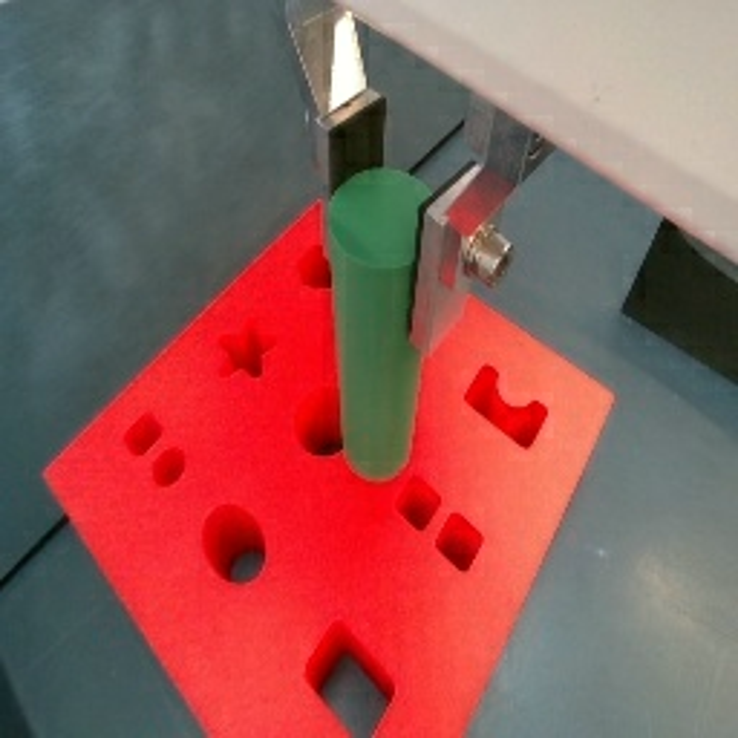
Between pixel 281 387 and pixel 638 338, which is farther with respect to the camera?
pixel 638 338

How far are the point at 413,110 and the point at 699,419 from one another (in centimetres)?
30.7

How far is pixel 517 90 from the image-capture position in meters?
0.068

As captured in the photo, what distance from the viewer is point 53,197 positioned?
11.10 inches

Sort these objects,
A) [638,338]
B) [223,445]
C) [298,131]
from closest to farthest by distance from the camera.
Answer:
1. [223,445]
2. [638,338]
3. [298,131]

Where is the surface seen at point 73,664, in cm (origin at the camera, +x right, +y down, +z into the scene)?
(-15.9, 12.2, 24.8)

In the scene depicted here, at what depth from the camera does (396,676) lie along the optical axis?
195 mm

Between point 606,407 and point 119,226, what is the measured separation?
318 mm

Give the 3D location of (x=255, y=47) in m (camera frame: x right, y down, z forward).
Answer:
(-0.082, -0.191, 0.350)

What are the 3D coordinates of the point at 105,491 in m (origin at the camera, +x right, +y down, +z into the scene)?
(-0.137, 0.048, 0.241)

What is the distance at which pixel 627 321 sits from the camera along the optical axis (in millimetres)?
347

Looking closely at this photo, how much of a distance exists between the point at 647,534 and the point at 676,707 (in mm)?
70

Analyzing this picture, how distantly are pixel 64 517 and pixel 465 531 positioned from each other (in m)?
0.249

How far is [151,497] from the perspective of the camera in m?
0.239

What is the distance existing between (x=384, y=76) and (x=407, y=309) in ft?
1.117

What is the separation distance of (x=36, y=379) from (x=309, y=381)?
17.1 centimetres

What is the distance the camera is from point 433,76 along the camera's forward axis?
17.63 inches

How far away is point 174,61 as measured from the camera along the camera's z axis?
0.319 meters

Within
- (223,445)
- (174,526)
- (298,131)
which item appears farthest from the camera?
(298,131)

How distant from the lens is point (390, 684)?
0.202m

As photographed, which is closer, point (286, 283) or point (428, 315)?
point (428, 315)

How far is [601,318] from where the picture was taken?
0.348 m

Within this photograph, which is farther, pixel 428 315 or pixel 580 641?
pixel 580 641
